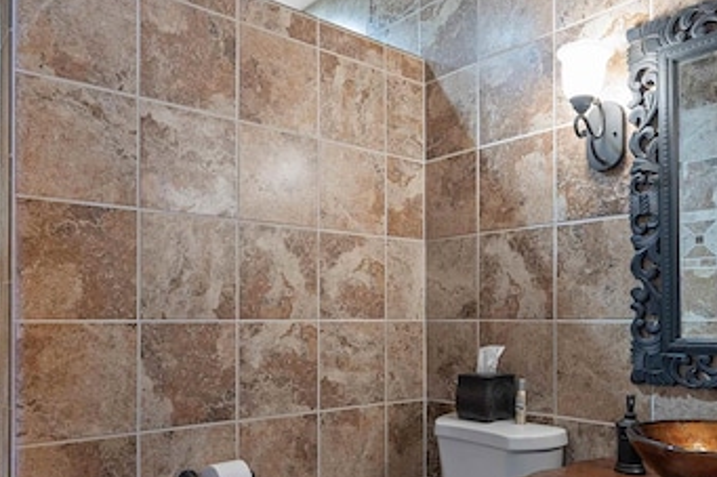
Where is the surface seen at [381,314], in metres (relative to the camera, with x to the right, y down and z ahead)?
(0.09, 0.29, 2.38)

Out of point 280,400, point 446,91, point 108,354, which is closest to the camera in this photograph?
point 108,354

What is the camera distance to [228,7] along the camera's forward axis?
2.09 meters

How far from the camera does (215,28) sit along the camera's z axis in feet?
6.74

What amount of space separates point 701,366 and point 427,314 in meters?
1.03

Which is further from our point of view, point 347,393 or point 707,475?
point 347,393

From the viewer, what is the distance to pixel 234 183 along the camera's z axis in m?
2.05

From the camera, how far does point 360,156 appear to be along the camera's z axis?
7.83 feet

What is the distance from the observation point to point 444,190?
2475 millimetres

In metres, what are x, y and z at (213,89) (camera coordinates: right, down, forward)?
(-0.44, -0.45, 2.04)

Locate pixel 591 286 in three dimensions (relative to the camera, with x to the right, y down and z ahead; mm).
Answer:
(708, 153, 1950)

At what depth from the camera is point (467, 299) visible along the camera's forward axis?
234 cm

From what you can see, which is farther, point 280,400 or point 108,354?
point 280,400

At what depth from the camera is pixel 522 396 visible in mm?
2045

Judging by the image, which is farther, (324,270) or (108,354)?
(324,270)

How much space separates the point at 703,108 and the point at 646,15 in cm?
34

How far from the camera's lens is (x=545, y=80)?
7.13ft

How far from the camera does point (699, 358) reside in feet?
5.53

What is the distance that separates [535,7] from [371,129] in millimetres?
674

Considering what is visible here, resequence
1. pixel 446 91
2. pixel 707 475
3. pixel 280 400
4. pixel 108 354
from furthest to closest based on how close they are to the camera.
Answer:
pixel 446 91 > pixel 280 400 > pixel 108 354 > pixel 707 475

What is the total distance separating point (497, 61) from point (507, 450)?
4.35ft

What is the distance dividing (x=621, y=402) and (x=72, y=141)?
5.57ft

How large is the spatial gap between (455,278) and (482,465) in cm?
72
